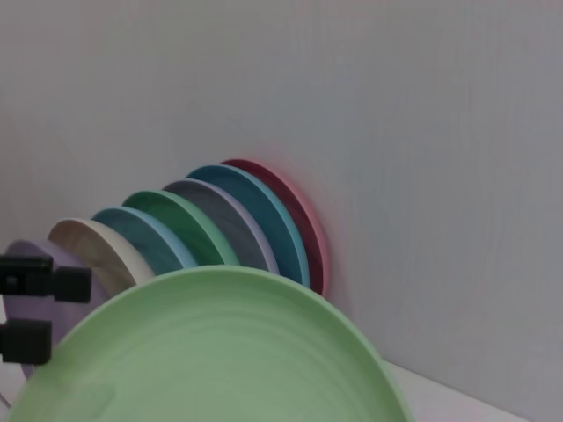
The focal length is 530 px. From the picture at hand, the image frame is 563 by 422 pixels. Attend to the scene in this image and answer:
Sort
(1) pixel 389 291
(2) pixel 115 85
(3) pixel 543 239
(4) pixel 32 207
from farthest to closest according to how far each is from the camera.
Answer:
1. (4) pixel 32 207
2. (2) pixel 115 85
3. (1) pixel 389 291
4. (3) pixel 543 239

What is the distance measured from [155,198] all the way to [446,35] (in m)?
0.262

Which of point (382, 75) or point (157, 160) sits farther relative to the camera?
point (157, 160)

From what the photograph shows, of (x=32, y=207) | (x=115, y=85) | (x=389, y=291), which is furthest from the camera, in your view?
(x=32, y=207)

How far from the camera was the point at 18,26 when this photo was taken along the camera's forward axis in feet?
2.240

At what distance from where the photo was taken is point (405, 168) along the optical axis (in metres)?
0.412

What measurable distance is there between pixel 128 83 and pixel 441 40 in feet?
1.179

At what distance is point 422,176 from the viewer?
15.97 inches

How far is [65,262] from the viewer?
1.190ft

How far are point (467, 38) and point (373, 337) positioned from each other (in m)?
0.274

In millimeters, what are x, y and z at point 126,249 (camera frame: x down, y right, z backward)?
(26, -111, -370)

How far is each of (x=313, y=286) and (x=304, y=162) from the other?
0.113m

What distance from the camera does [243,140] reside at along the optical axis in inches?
20.12

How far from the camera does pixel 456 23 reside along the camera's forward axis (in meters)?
0.355

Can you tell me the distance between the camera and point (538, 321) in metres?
0.386

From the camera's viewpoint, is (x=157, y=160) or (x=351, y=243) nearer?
(x=351, y=243)

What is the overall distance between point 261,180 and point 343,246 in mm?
98

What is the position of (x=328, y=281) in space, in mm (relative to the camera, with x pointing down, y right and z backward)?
(66, 39, -504)

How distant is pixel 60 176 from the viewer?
0.761 metres

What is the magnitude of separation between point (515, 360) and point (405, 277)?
0.102m

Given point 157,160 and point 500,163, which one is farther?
point 157,160

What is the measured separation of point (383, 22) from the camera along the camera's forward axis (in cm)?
38.5

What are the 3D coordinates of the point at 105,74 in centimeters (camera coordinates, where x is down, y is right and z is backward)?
(-15.7, -20.7, -60.9)
